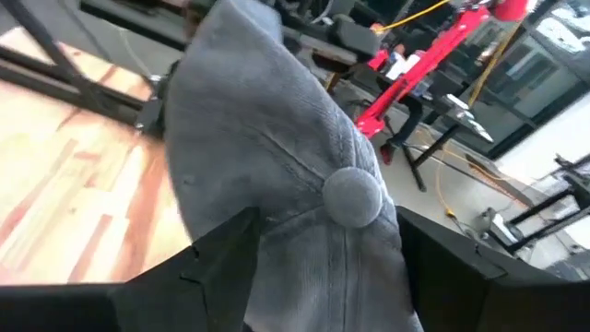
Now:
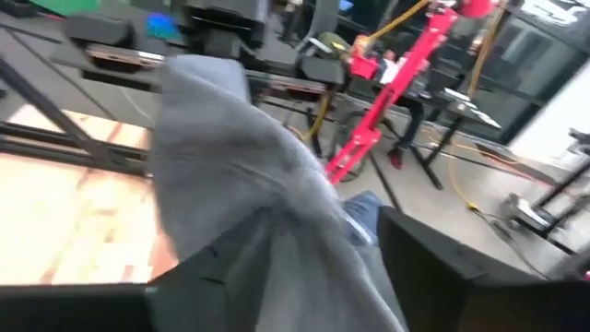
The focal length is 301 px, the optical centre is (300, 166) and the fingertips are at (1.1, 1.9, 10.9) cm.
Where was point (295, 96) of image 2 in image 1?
[320, 64]
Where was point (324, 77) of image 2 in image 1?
[361, 46]
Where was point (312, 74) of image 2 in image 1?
[349, 40]
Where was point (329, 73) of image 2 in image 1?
[367, 42]
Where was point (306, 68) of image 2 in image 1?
[344, 33]
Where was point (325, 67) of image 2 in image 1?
[364, 36]
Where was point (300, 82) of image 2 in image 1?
[332, 49]
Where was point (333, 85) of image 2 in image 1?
[361, 57]
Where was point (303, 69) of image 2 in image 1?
[340, 33]
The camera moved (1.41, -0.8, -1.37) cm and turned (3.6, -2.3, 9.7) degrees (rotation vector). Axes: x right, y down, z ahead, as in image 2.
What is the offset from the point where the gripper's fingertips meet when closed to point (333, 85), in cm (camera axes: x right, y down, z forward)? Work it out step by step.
Match in image 1: (361, 57)
Lens distortion: small
Corrected for the turn = (361, 57) rotated by (-3.6, 2.3, -9.7) degrees = (355, 68)
Disparity in x = 355 - 333 = 22 px
Pixels from centre = 355 - 300 = 55 px
Depth = (focal length * move right - pixels from centre * move ahead) / disparity = (301 * 1.41 - 55 * (-1.37)) / 22 = (424.41 - (-75.35)) / 22 = 499.76 / 22 = 22.7 cm
Right of the camera = (x - centre x) * depth / focal length = (333 - 300) * 22.7 / 301 = 2.5 cm
Down from the camera = (y - centre y) * depth / focal length = (85 - 166) * 22.7 / 301 = -6.1 cm
From the fingertips = (right, down, depth) - fingertips = (2.5, -6.1, 22.7) - (1.1, 1.9, 10.9) = (1.4, -8.0, 11.8) cm
Between the fingers? no
